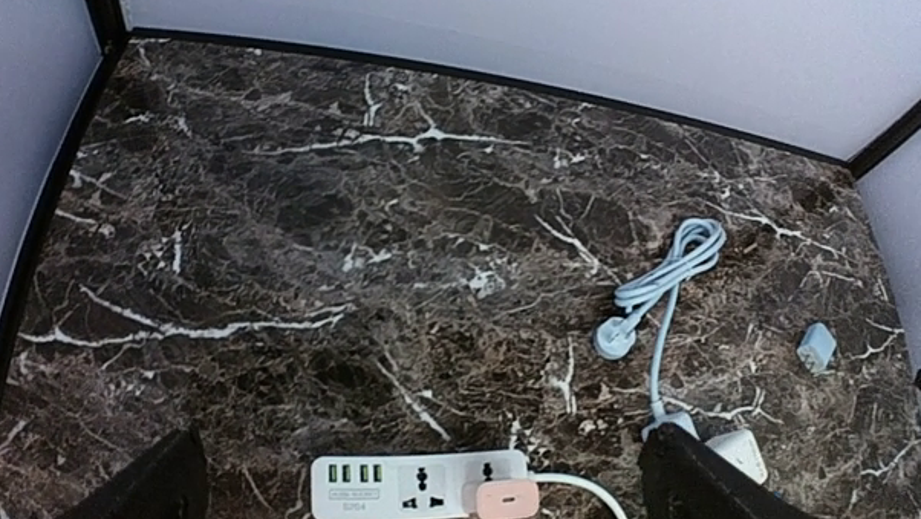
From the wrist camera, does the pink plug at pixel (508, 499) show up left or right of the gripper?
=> right
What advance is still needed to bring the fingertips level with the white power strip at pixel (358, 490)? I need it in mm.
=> 146 mm
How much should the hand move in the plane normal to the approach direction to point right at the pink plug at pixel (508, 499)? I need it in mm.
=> right 56 mm and down 221 mm
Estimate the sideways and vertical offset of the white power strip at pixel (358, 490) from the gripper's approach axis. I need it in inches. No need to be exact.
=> left 2 in and down 9 in
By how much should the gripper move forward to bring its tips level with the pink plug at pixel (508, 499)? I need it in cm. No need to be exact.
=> 13 cm
